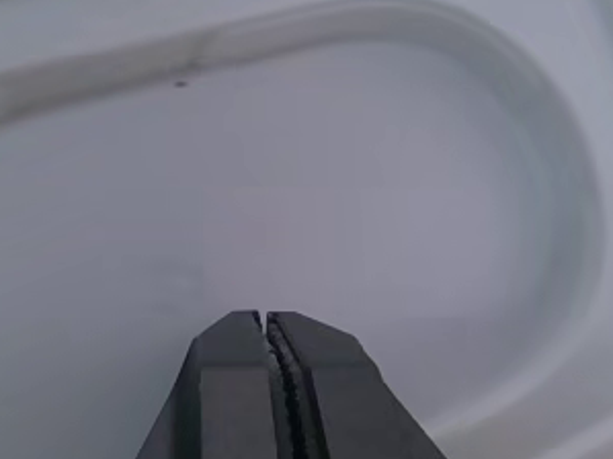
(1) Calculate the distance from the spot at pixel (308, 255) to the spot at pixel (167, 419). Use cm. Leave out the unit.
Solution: 4.2
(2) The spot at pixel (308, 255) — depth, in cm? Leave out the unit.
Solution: 10.8
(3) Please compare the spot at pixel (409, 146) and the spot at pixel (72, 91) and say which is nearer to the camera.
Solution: spot at pixel (72, 91)
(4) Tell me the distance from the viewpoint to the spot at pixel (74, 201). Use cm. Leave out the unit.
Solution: 9.6
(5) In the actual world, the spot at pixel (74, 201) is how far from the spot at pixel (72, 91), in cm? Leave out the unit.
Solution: 1.4
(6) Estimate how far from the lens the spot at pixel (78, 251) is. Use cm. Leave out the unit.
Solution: 9.4
